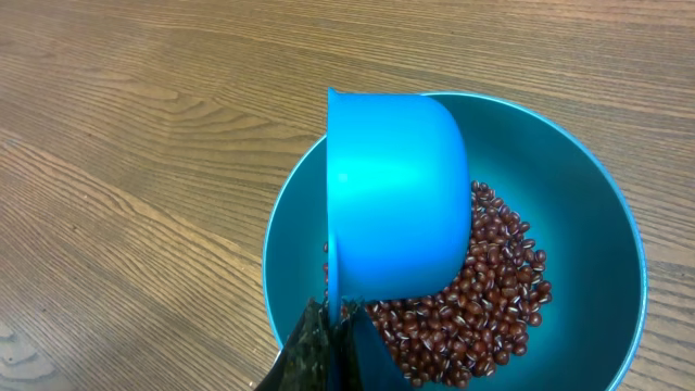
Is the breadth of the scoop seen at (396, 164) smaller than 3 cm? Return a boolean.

False

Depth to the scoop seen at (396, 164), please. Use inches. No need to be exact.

4 in

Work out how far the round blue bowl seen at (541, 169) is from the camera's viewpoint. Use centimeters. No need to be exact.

19 cm

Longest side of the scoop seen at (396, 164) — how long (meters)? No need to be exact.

0.07 m

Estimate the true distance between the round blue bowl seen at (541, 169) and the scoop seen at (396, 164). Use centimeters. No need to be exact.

12 cm

